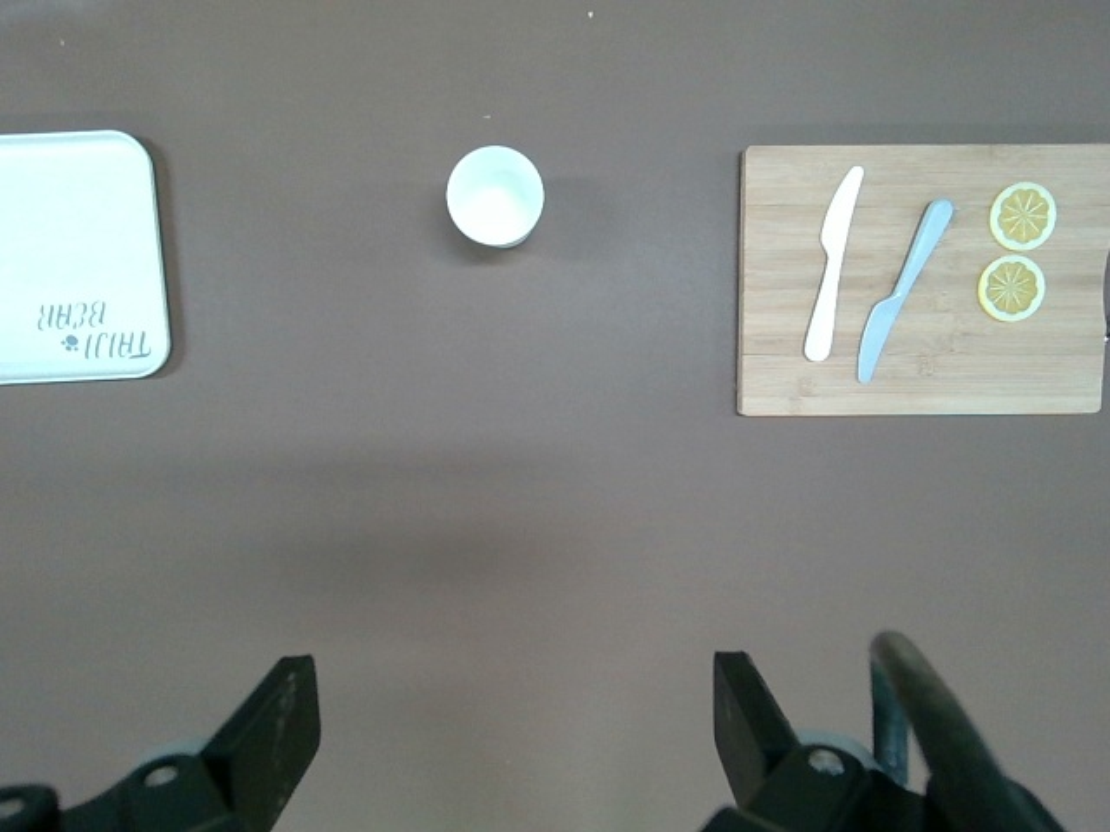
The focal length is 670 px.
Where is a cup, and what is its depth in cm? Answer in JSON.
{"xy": [495, 189], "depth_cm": 56.4}
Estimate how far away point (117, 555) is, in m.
0.640
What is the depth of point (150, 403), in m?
0.626
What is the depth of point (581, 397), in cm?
62.3
